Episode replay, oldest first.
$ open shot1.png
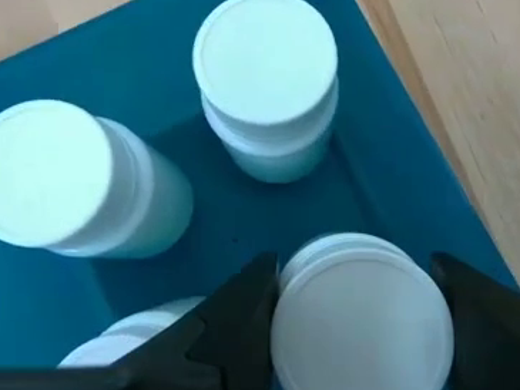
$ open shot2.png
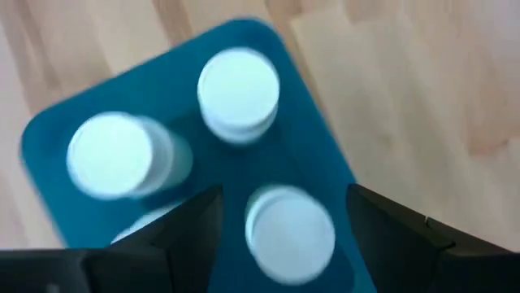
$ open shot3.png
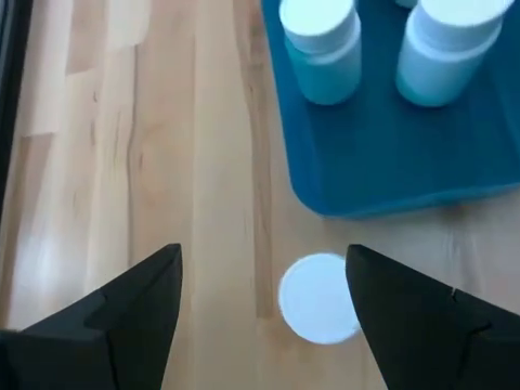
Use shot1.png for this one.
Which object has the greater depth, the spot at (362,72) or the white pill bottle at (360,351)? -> spot at (362,72)
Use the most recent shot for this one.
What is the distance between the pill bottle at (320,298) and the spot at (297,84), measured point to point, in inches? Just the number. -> 6.1
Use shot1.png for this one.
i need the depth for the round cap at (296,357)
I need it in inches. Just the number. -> 3.4
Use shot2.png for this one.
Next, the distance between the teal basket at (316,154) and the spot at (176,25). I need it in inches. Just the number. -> 5.4
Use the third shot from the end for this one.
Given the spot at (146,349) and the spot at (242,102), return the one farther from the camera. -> spot at (242,102)
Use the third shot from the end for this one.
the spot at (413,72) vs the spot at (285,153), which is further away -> spot at (413,72)
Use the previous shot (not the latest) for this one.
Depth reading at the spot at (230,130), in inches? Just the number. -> 4.7
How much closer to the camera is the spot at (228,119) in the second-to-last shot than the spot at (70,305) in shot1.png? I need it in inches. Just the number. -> 2.6
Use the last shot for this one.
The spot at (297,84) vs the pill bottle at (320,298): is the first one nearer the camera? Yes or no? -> No.
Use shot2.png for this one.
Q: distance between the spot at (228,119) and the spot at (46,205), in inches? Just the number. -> 6.0
